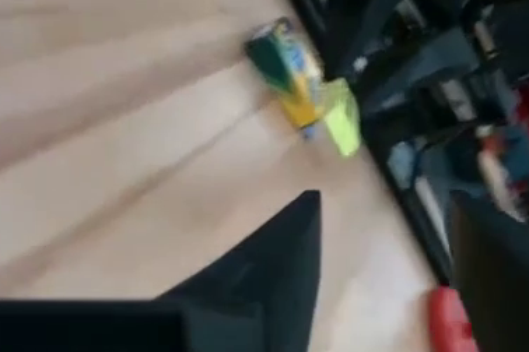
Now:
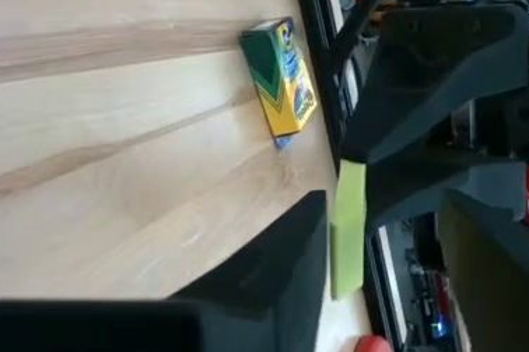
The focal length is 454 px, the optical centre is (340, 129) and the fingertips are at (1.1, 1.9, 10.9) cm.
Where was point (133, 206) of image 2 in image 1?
[197, 218]
